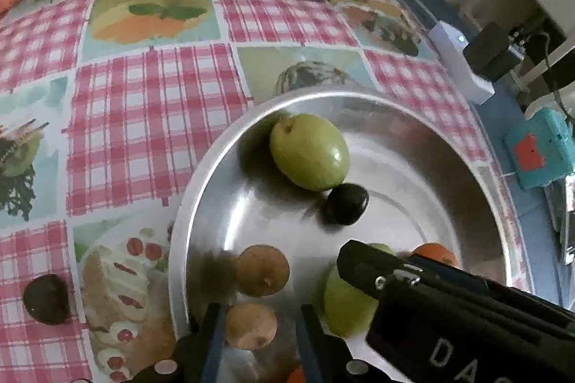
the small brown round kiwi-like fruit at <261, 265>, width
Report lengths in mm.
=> I'd say 26 millimetres.
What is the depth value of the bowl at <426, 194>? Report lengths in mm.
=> Estimated at 197 millimetres.
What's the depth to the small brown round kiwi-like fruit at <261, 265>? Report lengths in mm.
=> The depth is 142 millimetres.
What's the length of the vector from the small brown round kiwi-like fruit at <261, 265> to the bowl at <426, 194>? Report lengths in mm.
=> Close to 146 millimetres.
